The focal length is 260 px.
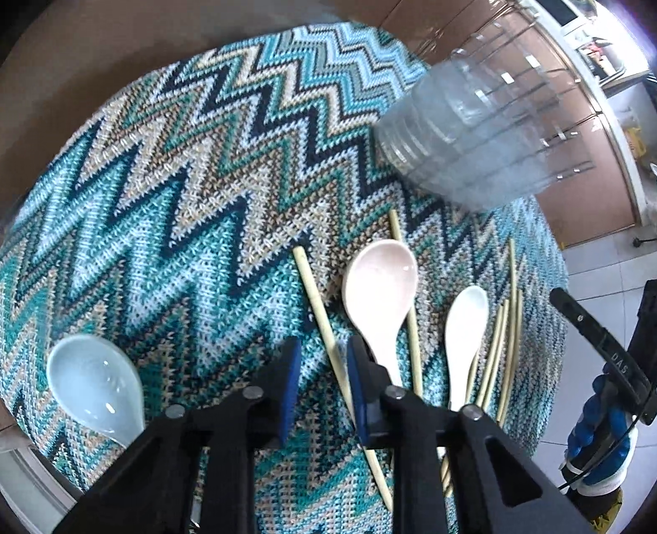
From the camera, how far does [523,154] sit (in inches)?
4.68

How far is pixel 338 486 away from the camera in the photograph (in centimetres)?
11.4

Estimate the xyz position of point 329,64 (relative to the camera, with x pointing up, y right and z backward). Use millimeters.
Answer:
(192, 2, -189)

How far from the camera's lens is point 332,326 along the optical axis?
0.14m

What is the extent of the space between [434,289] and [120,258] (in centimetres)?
19.5

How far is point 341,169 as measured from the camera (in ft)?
0.53

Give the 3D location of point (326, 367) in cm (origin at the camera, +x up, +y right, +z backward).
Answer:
(-5.3, -0.1, -12.9)

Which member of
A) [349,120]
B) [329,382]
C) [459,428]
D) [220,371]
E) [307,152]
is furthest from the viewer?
[349,120]

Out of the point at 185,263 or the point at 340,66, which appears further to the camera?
the point at 340,66

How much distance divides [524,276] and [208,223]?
1.050 feet

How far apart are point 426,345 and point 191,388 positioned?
0.14 metres

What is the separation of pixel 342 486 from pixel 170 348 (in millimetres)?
127

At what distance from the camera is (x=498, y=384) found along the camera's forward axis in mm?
188

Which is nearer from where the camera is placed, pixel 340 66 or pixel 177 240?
pixel 177 240

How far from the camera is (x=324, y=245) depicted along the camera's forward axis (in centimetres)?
14.4

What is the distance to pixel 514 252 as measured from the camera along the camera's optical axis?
9.55 inches

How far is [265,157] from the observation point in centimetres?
14.1

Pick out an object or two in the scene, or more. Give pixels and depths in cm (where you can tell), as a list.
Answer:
- white spoon [465, 321]: 16.4 cm
- pale blue spoon [93, 379]
- zigzag cloth [194, 194]: 12.0 cm
- pink spoon [381, 287]: 13.8 cm
